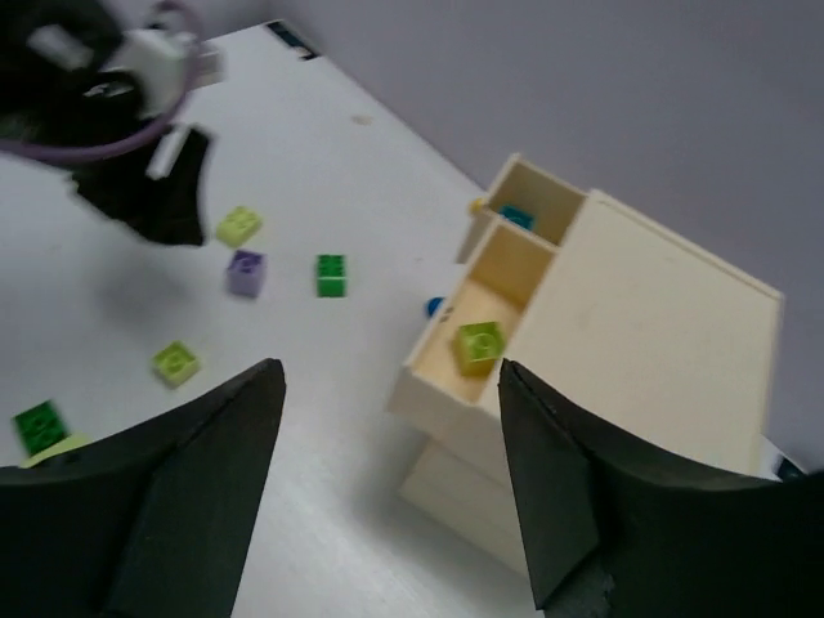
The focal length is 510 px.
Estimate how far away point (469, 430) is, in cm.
31.2
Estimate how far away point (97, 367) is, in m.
0.490
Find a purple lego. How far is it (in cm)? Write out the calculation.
Position in the image: (247, 269)
Opposite edges: (242, 295), (249, 252)
Span in the image = √((249 - 242)² + (295 - 252)²) = 44 px
Physical span ≈ 4.9 cm
Distance = focal length × physical span / span in the image = 510 × 4.9 / 44 = 56.8 cm
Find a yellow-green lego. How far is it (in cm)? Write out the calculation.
Position in the image: (241, 224)
Opposite edges: (224, 241), (254, 211)
Span in the image = √((254 - 224)² + (241 - 211)²) = 42 px
Physical span ≈ 5.0 cm
Distance = focal length × physical span / span in the image = 510 × 5.0 / 42 = 60.7 cm
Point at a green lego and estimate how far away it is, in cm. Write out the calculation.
Position in the image: (41, 428)
Opposite edges: (30, 409), (49, 446)
Span in the image = √((49 - 30)² + (446 - 409)²) = 42 px
Physical span ≈ 3.7 cm
Distance = focal length × physical span / span in the image = 510 × 3.7 / 42 = 44.9 cm
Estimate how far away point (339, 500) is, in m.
0.474
